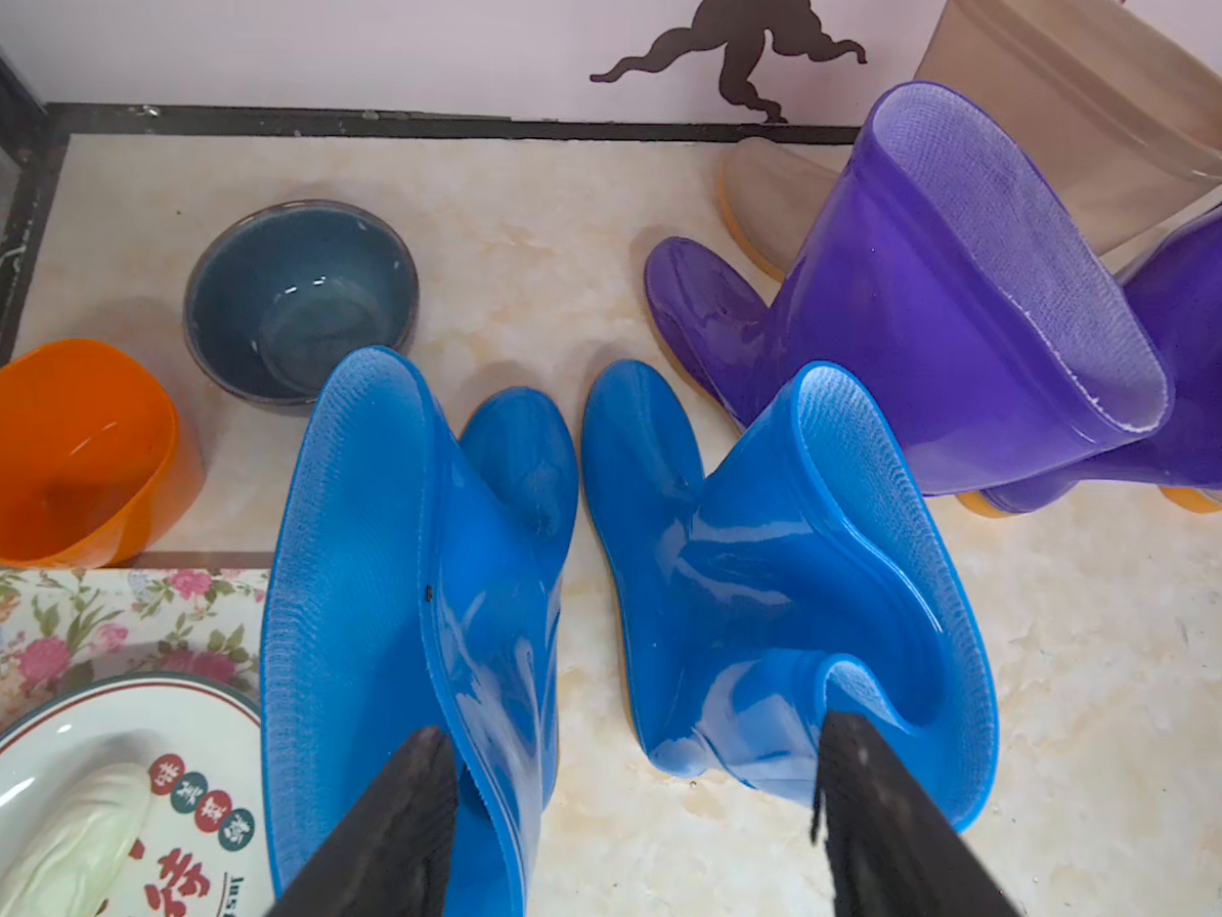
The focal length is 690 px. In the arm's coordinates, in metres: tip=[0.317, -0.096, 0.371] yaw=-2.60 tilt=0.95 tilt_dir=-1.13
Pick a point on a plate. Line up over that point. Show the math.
Plate: at (187, 900)
Spot straight below the gripper: (553, 759)
Offset right in the picture ≈ -0.185 m
Offset up in the picture ≈ -0.060 m
Picture right, in the arm's axes = (cos(yaw), sin(yaw)) = (cos(-2.60), sin(-2.60)) = (-0.857, -0.516)
Picture up, in the arm's axes = (-sin(yaw), cos(yaw)) = (0.516, -0.857)
Move = offset right × picture right + offset up × picture up = -0.185 × (-0.857, -0.516) + (-0.060) × (0.516, -0.857) = (0.128, 0.147) m
New position = tip + move = (0.317, -0.096) + (0.128, 0.147) = (0.445, 0.051) m
Length of the move = √(0.128² + 0.147²) = 0.195 m
Lined up before moving (within 0.02 m)? 0.195 ≥ 0.02, so no
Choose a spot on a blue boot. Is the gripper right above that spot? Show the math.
Blue boot: at (788, 571)
Spot straight below the gripper: (553, 759)
Offset right in the picture ≈ 0.079 m
Offset up in the picture ≈ 0.058 m
Picture right, in the arm's axes = (cos(yaw), sin(yaw)) = (cos(-2.60), sin(-2.60)) = (-0.857, -0.516)
Picture up, in the arm's axes = (-sin(yaw), cos(yaw)) = (0.516, -0.857)
Move = offset right × picture right + offset up × picture up = 0.079 × (-0.857, -0.516) + 0.058 × (0.516, -0.857) = (-0.038, -0.090) m
New position = tip + move = (0.317, -0.096) + (-0.038, -0.090) = (0.279, -0.186) m
Length of the move = √((-0.038)² + (-0.090)²) = 0.098 m
Lined up (within 0.02 m)? 0.098 ≥ 0.02, so no
